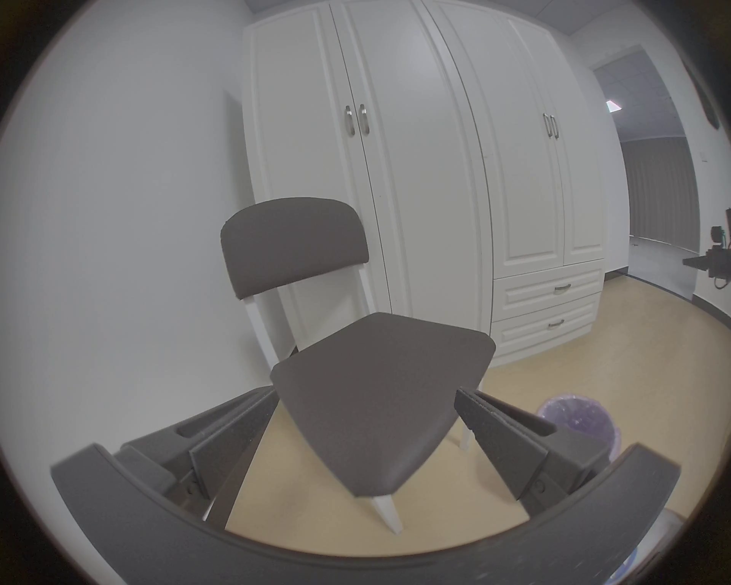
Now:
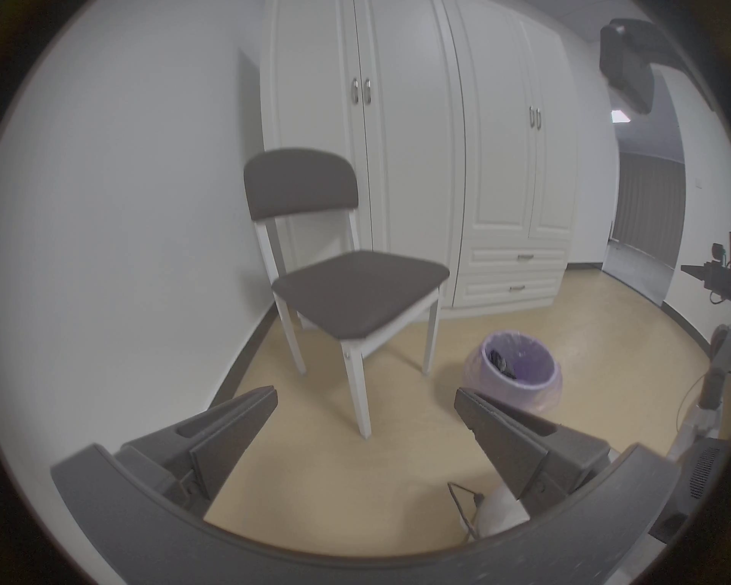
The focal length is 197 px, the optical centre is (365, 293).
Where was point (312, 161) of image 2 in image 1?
[306, 213]
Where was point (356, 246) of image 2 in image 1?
[372, 308]
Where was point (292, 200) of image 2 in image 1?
[285, 267]
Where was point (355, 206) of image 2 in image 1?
[365, 259]
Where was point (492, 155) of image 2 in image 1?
[516, 178]
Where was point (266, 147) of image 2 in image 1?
[256, 200]
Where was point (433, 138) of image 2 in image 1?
[448, 166]
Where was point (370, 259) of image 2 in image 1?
[390, 331]
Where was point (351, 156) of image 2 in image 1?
[354, 198]
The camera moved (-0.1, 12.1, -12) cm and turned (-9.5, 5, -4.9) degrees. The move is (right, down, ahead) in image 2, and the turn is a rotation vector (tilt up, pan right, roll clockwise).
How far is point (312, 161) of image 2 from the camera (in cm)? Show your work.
In image 1: (306, 213)
Lens distortion: too large to triangulate
Estimated depth ≈ 53.3 cm
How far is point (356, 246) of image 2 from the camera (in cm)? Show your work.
In image 1: (372, 308)
Lens distortion: small
With the camera's turn undone = (372, 308) rotated by (9.5, -5, 4.9) degrees = (355, 275)
Parallax in y = 275 − 246 = 29 px
Pixels from centre = 275 − 293 = -18 px
Depth = (focal length × move down − pixels from centre × move ahead) ÷ parallax = (197 × 12.1 − (-18) × (-12)) ÷ 29 = (2383.7 − 216) ÷ 29 = 2167.7 ÷ 29 = 74.7 cm
